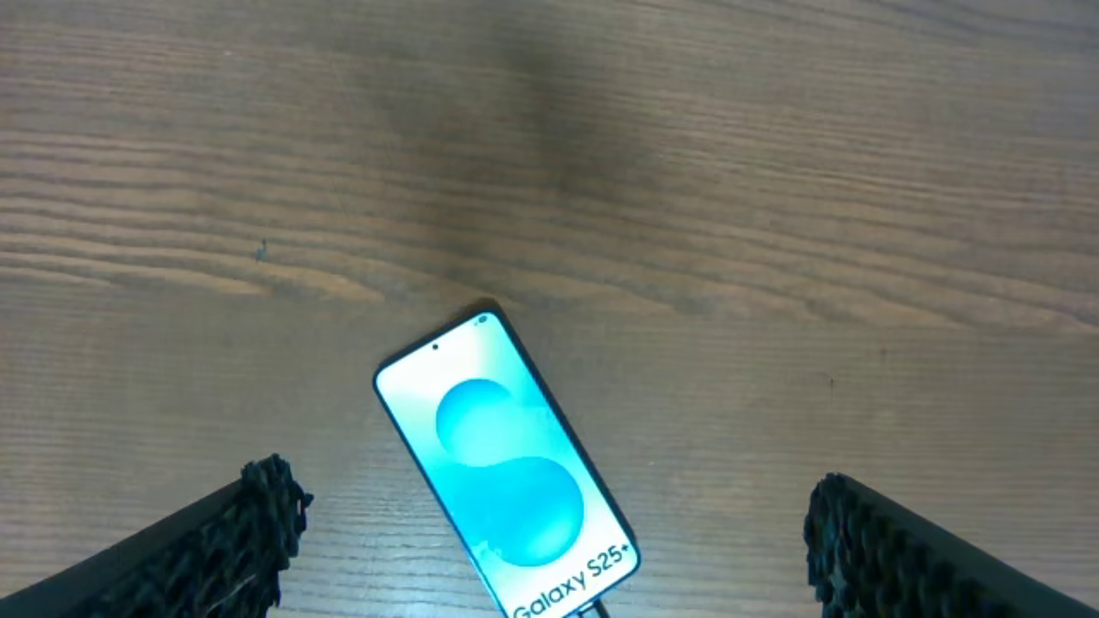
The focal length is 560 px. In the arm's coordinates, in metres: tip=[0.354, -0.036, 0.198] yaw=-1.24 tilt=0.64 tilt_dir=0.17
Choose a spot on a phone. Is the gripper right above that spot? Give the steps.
Phone: at (533, 512)
Spot straight below the gripper: (504, 440)
Gap right in the picture ≈ 0.016 m
Gap up in the picture ≈ -0.035 m
Picture right, in the arm's axes = (cos(yaw), sin(yaw)) = (cos(-1.24), sin(-1.24)) = (0.325, -0.946)
Picture up, in the arm's axes = (-sin(yaw), cos(yaw)) = (0.946, 0.325)
Move = gap right × picture right + gap up × picture up = 0.016 × (0.325, -0.946) + (-0.035) × (0.946, 0.325) = (-0.028, -0.027) m
Goal = tip + move = (0.354, -0.036) + (-0.028, -0.027) = (0.326, -0.063) m
Distance to move = √((-0.028)² + (-0.027)²) = 0.039 m
Lined up (within 0.02 m)? 0.039 ≥ 0.02, so no
